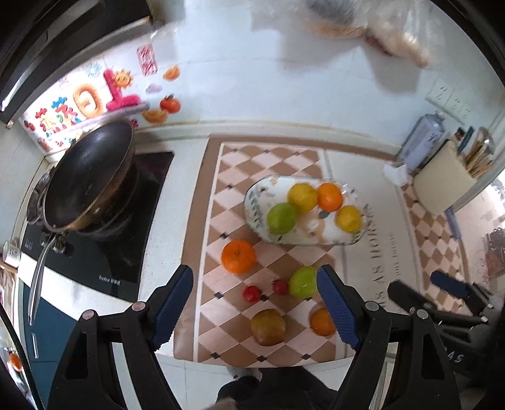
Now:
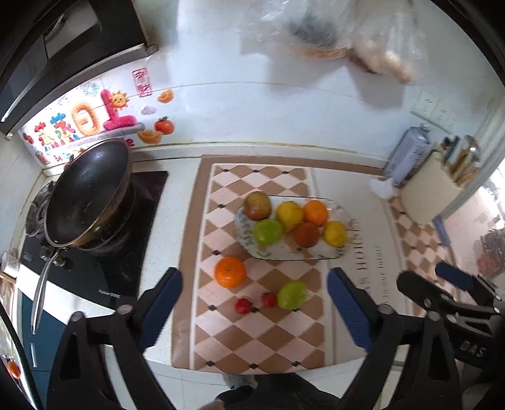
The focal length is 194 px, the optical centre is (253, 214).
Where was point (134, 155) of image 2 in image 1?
[138, 136]
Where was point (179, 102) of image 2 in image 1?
[186, 79]
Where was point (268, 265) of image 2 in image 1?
[279, 250]
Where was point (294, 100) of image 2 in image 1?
[308, 78]
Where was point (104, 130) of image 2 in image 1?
[107, 111]
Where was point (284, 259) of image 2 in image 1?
[297, 243]
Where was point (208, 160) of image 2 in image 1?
[216, 139]
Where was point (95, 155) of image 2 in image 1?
[97, 137]
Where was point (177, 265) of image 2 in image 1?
[181, 249]
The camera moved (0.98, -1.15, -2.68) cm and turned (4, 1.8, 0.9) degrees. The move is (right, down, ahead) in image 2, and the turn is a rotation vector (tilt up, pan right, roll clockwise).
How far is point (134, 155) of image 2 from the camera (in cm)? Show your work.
Match in image 1: (138, 136)
Lens distortion: too large to triangulate
Depth by eye ~ 53.0 cm
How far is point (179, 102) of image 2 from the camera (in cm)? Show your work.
Match in image 1: (186, 79)
Lens distortion: too large to triangulate
Depth by eye ~ 40.3 cm
